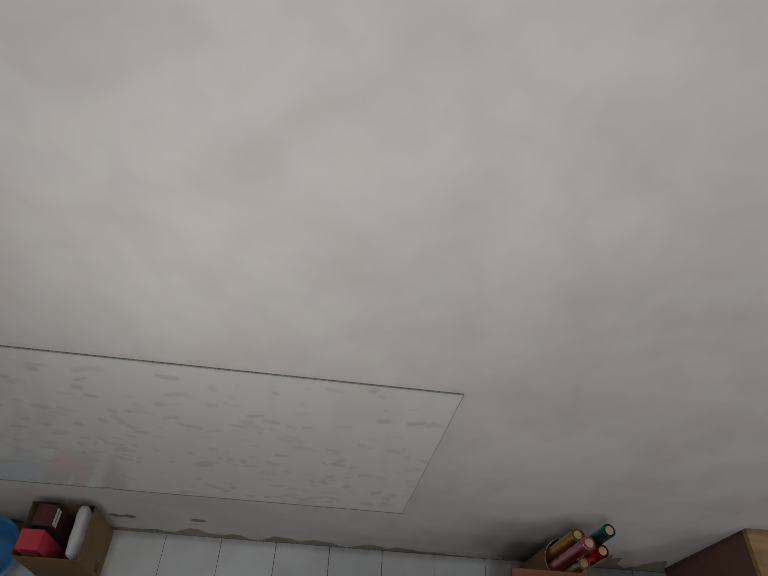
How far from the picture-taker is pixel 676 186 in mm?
1222

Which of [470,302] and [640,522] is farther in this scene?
[640,522]

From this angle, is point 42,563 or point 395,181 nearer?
point 395,181

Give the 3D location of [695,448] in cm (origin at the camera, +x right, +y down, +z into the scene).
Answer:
(117.3, 60.4, 218.1)

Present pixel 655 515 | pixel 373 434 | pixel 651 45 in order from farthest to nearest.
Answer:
pixel 655 515 > pixel 373 434 > pixel 651 45

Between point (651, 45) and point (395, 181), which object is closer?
point (651, 45)

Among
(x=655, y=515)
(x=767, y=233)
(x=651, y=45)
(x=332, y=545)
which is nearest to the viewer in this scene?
(x=651, y=45)

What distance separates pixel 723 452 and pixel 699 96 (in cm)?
166.0

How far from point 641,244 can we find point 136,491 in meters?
2.483

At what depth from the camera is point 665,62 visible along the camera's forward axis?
1011 millimetres

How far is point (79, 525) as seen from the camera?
275.6 cm

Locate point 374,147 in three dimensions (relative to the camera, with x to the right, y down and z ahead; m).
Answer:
(-0.019, -0.284, 1.171)

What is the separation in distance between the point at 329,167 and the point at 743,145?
825 mm

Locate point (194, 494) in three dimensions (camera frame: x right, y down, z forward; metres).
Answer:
(-0.892, 0.972, 2.726)

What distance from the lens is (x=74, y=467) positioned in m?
2.519

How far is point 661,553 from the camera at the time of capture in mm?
3207

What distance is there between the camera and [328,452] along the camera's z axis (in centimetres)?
230.9

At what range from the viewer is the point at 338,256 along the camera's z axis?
56.10 inches

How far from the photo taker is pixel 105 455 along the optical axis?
240.7 cm

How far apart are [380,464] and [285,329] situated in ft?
3.191

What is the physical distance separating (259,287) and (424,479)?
1375 millimetres

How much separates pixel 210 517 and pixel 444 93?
266.2cm

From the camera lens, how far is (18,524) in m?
3.144
